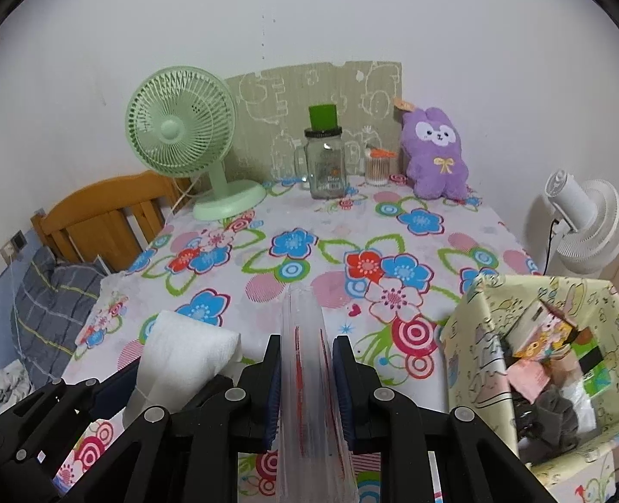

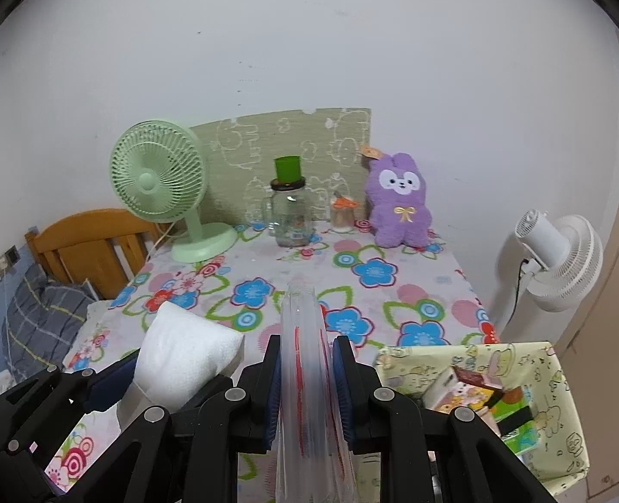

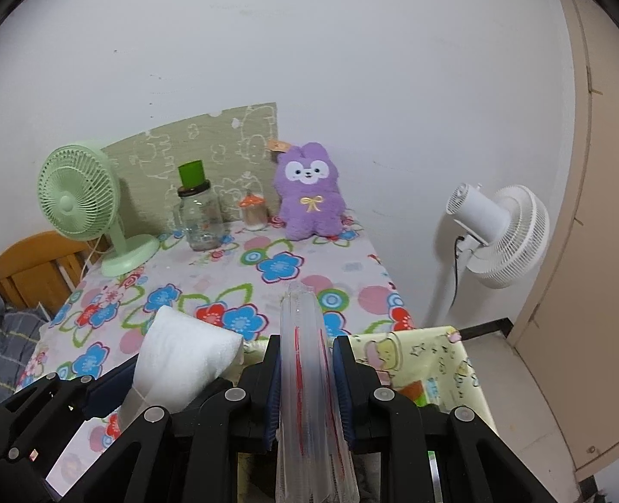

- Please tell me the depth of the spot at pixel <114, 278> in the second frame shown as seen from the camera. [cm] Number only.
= 80.9
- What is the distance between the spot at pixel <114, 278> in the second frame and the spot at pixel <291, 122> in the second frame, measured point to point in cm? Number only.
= 83.7
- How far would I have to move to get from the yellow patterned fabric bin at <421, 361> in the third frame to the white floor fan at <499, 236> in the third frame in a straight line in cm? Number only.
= 50.6
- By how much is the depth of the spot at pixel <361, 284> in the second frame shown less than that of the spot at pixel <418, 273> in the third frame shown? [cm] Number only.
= 37.5
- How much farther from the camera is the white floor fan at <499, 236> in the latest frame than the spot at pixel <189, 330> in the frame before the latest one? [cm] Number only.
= 41.0
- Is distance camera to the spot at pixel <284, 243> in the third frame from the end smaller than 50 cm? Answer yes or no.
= Yes.
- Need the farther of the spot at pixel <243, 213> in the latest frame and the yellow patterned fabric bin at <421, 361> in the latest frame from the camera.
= spot at pixel <243, 213> in the latest frame
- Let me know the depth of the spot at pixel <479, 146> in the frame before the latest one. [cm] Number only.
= 54.4
